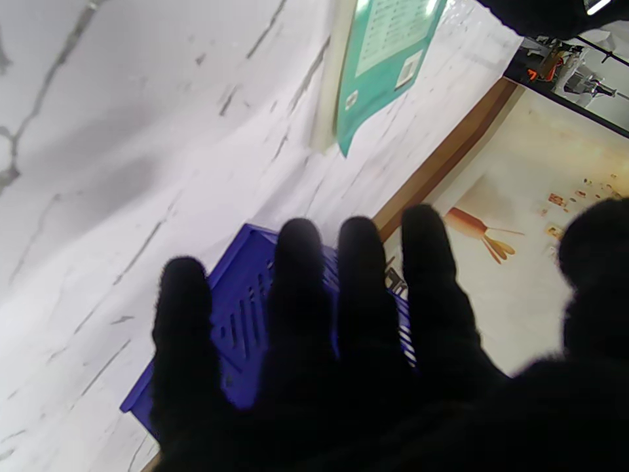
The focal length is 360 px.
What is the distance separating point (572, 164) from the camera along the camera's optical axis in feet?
2.371

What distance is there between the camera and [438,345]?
0.093m

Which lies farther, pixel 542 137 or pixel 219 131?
pixel 542 137

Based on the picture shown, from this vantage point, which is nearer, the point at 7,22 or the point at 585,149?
the point at 7,22

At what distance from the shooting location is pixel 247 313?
0.780 ft

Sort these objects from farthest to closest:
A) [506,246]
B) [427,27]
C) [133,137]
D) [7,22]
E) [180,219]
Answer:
1. [506,246]
2. [427,27]
3. [180,219]
4. [133,137]
5. [7,22]

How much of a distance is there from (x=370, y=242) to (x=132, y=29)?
10.1 cm

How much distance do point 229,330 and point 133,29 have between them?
18.1cm

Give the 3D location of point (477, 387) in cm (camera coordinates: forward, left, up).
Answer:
(8.1, -3.8, -3.5)

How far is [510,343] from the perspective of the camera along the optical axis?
1.921ft

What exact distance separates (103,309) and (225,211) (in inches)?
3.20

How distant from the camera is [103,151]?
0.128 meters

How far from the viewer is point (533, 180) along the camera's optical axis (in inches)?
28.20

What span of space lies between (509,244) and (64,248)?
2.297 ft

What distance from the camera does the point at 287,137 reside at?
0.741ft

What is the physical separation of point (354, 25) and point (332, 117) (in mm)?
67

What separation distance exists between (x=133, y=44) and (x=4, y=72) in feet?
0.118

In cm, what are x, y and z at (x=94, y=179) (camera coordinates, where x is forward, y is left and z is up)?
(13.2, 7.9, 2.0)

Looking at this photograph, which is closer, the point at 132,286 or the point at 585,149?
the point at 132,286

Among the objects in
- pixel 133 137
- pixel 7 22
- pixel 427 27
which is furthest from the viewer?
pixel 427 27

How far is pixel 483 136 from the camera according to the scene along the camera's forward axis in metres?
0.776

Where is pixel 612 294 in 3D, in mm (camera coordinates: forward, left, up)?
(59, -51, -10)

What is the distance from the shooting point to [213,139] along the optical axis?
17.1 cm
